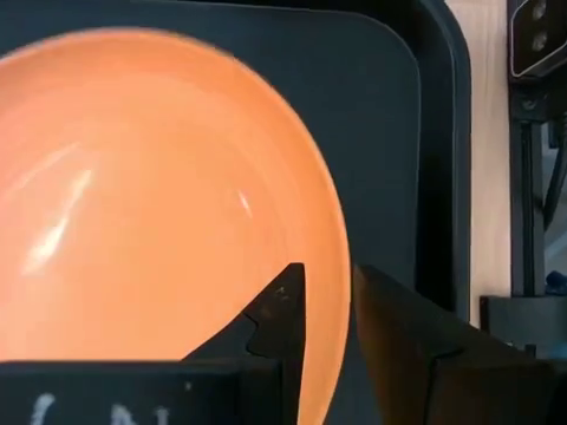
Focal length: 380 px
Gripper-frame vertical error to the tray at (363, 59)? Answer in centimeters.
6.5 cm up

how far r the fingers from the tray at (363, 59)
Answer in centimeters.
16.5 cm

